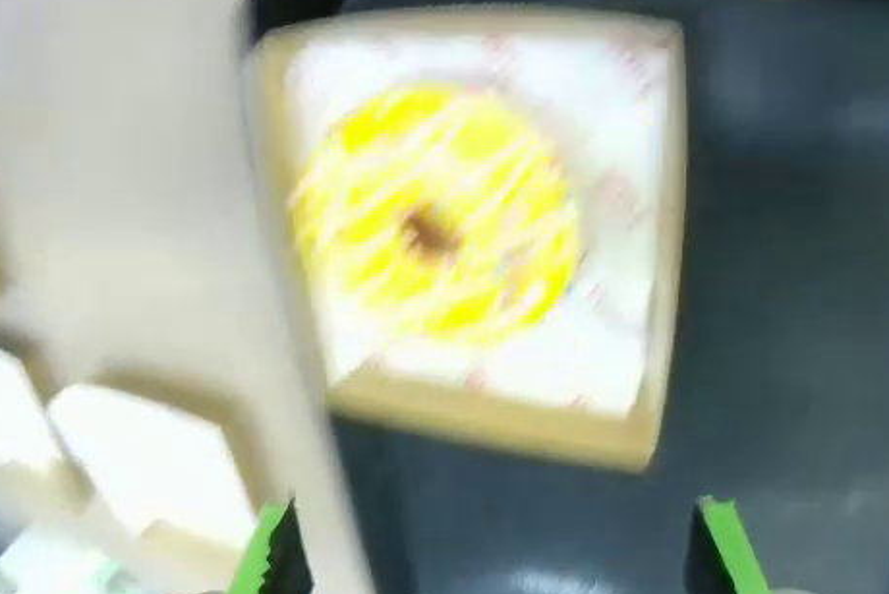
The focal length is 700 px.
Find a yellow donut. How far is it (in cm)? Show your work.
Pixel: (431, 204)
Opposite edges: (329, 132), (559, 295)
Size in the image = sqrt((559 - 329)^2 + (295 - 132)^2) = 282 px
Real size: about 8.9 cm
Depth = focal length * real size / size in the image = 700 * 8.9 / 282 = 22.1 cm
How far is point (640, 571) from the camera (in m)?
0.314
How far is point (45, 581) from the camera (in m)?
0.754
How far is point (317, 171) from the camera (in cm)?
21.9
